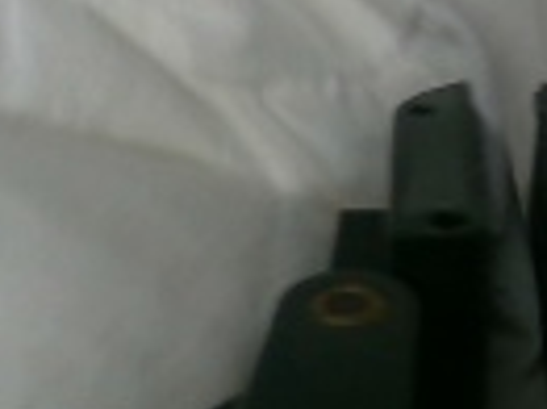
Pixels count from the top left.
Let me know the depth of point (x=139, y=114). (Unit: cm) Format: JSON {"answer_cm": 12.1}
Point (x=524, y=352) closer than 4.5 centimetres to the lens? Format: JSON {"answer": false}
Would you say point (x=352, y=173) lies more than 5 centimetres from where the camera is? Format: JSON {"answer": true}
Could you check which is nearer to the camera, point (x=448, y=89) or point (x=164, y=27)? Format: JSON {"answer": "point (x=448, y=89)"}
distance camera point (x=110, y=294)
(Unit: cm) Format: JSON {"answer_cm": 10.8}
Determine the distance from point (x=352, y=173) to point (x=139, y=114). (Unit: cm) Format: JSON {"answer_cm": 3.1}
So how far is point (x=169, y=290) from point (x=448, y=89) (cm)? Format: JSON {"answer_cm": 3.9}
